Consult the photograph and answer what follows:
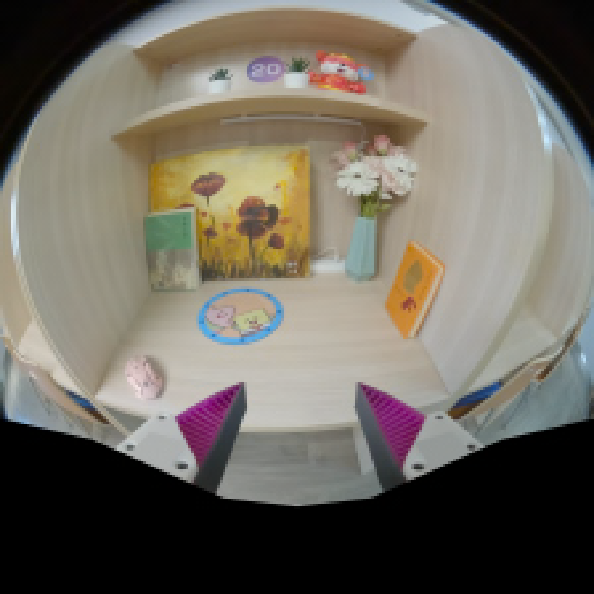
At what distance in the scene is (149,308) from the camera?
57.1cm

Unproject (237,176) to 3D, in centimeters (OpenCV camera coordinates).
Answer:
(-16.8, -33.5, 57.3)

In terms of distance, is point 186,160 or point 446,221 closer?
point 446,221

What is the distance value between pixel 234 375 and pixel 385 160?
1.973 ft

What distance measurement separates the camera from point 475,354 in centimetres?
31.1

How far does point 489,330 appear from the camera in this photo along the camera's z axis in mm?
282

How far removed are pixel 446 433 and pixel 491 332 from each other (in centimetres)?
32.3

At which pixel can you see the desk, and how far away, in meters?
(293,372), 0.434 meters

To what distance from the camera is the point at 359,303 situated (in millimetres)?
623

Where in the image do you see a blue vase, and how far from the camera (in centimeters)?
(364, 245), 63.1 centimeters

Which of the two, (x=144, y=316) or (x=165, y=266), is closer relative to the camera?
(x=144, y=316)

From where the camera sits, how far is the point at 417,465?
6.0 cm

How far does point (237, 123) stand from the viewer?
0.525m

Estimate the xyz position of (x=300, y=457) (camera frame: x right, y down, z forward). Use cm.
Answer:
(1.7, 77.6, 91.9)

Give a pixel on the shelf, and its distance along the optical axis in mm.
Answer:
[266, 110], 435 mm

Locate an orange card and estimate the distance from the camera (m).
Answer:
(415,287), 0.475 m

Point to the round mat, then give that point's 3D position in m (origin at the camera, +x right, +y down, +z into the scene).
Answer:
(242,316), at (-0.135, 0.051, 0.562)

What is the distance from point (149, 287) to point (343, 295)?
601mm

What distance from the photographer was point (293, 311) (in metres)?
0.588

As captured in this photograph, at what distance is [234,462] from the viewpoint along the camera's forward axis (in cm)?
87.2

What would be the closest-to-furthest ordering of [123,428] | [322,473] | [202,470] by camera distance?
[202,470] → [123,428] → [322,473]

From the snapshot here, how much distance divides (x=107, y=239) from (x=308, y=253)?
1.851ft

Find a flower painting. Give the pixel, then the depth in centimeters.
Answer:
[239,210], 61.6 centimeters
